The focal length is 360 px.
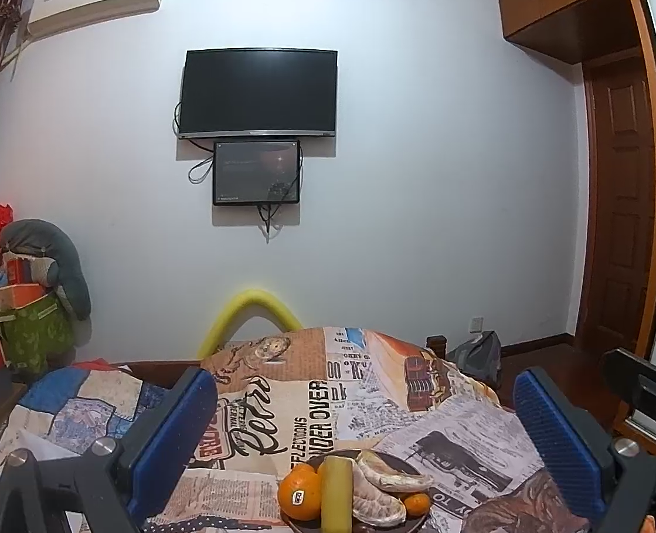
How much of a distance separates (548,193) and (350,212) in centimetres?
130.4

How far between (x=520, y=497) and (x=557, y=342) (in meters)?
2.251

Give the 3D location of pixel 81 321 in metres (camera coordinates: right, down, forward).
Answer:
(-1.285, 0.278, 1.535)

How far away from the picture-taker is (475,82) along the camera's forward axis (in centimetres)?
172.2

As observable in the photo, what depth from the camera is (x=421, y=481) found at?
37.1 centimetres

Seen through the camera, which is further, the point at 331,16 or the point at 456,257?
the point at 456,257

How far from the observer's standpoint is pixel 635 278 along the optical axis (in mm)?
1543

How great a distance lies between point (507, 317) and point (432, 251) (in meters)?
0.718

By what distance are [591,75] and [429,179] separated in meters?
1.475

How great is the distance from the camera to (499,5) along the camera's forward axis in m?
1.643

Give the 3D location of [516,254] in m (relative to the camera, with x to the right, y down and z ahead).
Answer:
(1.128, -0.072, 1.963)

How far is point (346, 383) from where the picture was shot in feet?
2.563

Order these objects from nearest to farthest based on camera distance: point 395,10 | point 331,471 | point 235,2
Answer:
point 331,471
point 235,2
point 395,10

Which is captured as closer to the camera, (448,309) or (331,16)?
(331,16)

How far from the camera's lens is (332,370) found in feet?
2.666

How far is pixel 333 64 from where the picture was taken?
1507 mm

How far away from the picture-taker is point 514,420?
0.567m

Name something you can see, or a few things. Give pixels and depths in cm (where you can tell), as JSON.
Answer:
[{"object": "dark round plate", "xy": [407, 532], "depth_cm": 32.8}, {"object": "green bag", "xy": [35, 326]}, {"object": "orange", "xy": [300, 494], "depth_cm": 36.0}, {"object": "small mandarin", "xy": [417, 503], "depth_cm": 35.6}, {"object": "yellow-green sugarcane stick", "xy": [338, 499], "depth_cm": 34.8}]
